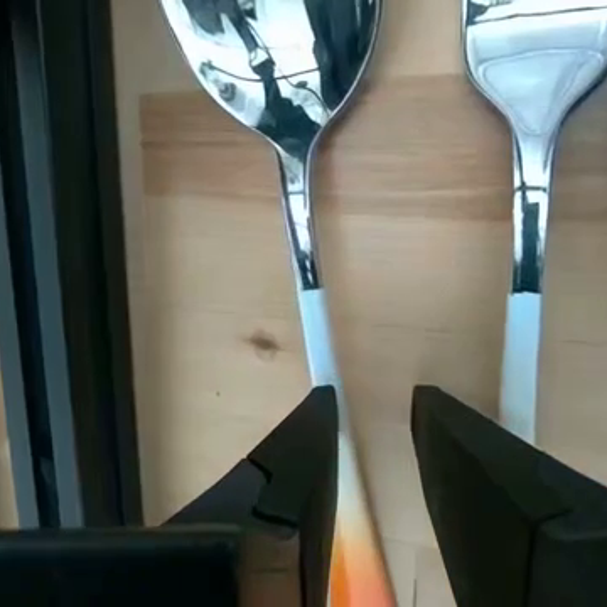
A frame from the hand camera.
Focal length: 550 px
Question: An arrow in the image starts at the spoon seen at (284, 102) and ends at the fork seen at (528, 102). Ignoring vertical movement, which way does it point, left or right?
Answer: right

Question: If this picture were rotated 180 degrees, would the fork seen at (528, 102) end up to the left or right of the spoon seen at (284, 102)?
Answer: left

